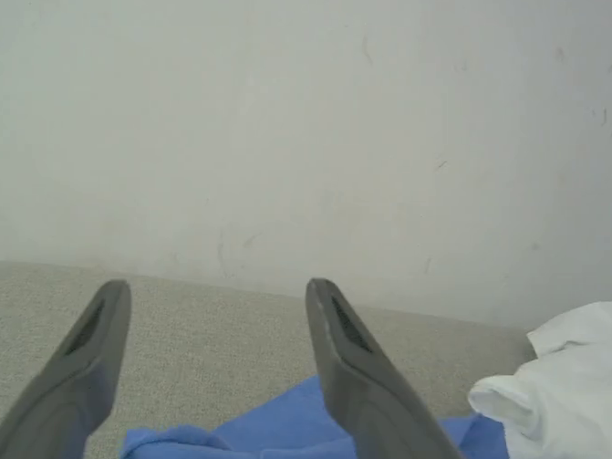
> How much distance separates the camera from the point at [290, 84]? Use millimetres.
about 498 millimeters
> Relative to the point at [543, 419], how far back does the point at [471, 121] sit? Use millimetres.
about 249 millimeters
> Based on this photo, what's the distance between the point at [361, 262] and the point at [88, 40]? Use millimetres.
about 410 millimeters
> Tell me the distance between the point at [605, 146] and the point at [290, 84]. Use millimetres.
about 368 millimeters
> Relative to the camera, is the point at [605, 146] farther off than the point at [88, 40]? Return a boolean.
true
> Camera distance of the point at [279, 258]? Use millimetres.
about 579 millimeters
